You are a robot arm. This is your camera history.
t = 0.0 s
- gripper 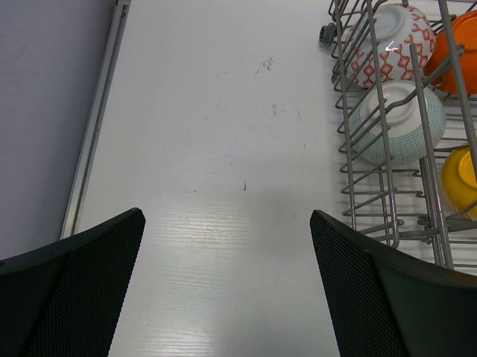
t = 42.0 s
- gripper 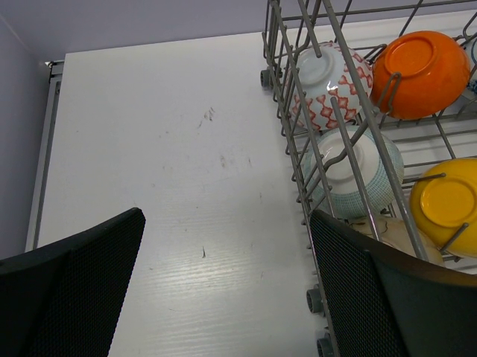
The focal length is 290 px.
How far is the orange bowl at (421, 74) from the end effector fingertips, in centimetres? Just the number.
32.1

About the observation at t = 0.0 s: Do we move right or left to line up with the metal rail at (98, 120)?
left

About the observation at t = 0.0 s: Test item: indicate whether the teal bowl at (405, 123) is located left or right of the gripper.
right

